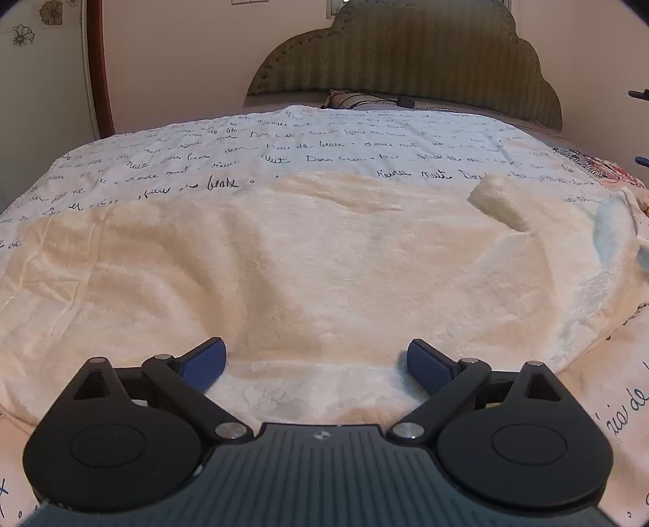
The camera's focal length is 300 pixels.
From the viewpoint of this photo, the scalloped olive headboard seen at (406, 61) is 117.6 centimeters away.
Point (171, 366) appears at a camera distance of 9.4 centimeters.
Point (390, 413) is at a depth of 12.4 centimeters.
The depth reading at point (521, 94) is 133.1 centimeters.
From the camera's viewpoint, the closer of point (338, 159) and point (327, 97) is point (338, 159).
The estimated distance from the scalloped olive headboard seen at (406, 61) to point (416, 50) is 8.8 centimeters.
